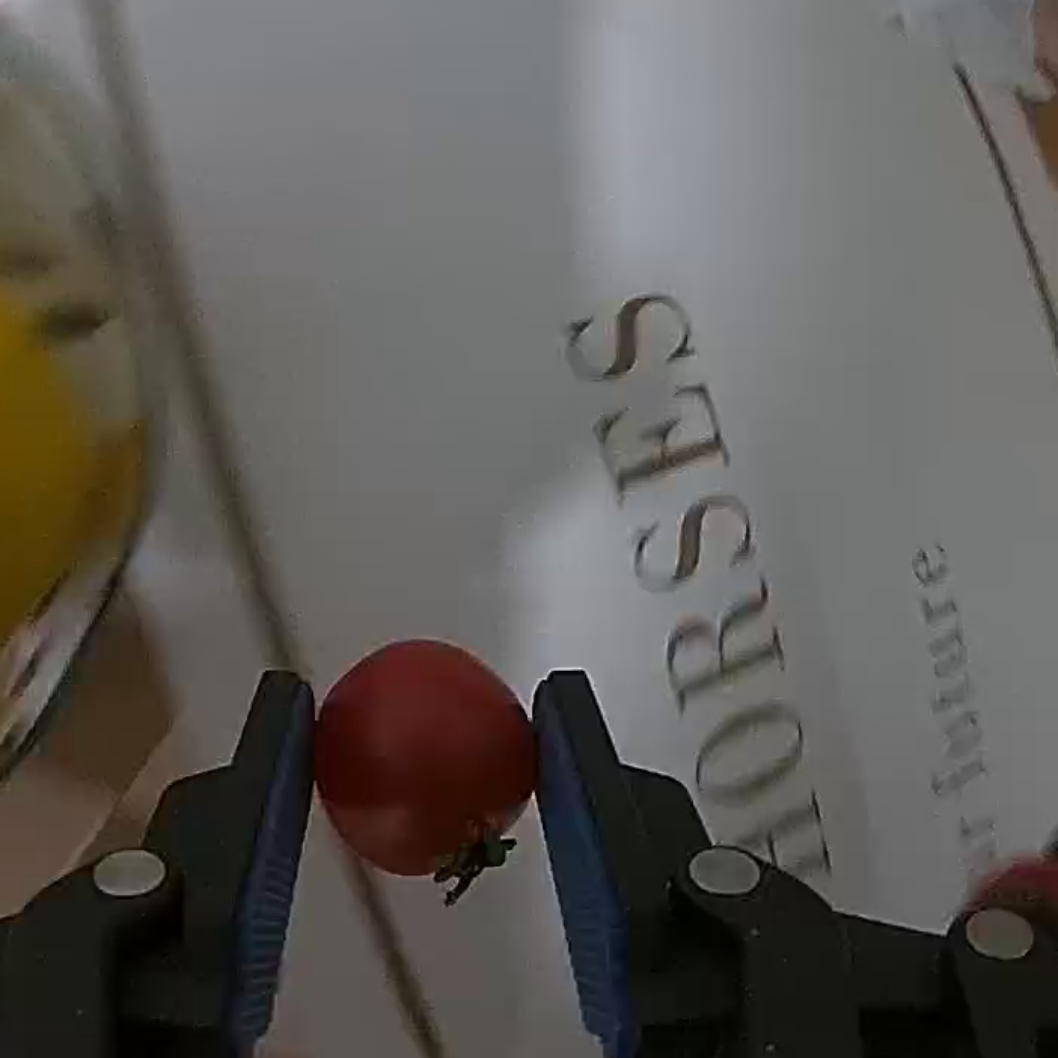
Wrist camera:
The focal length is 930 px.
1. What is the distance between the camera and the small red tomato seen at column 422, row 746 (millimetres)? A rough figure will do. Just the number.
106
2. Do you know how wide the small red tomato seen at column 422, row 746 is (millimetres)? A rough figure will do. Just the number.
28
